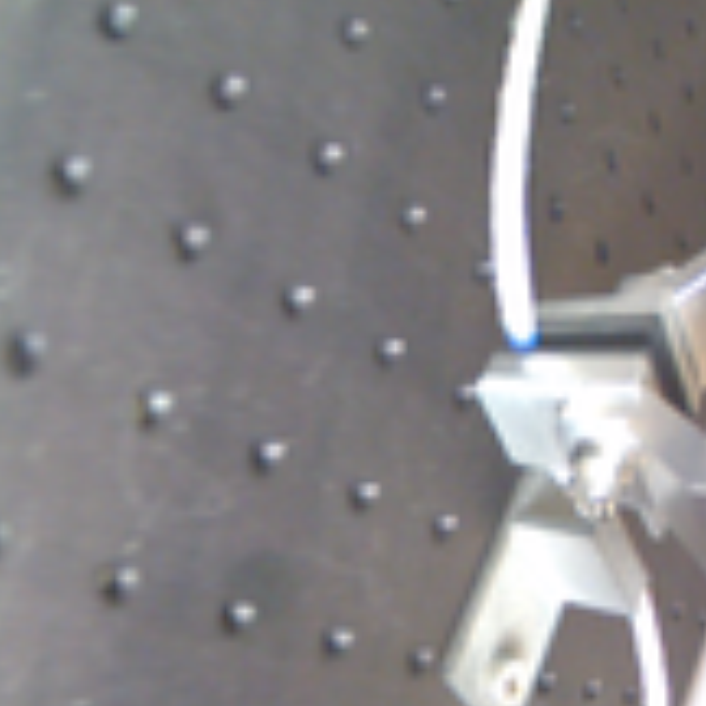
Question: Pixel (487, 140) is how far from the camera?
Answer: 17.5 centimetres.

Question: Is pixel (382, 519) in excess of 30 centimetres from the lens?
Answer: No.

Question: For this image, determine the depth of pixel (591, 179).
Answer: 20.2 centimetres.

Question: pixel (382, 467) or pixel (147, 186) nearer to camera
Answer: Pixel (147, 186).

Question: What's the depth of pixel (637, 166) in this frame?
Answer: 21.8 centimetres.

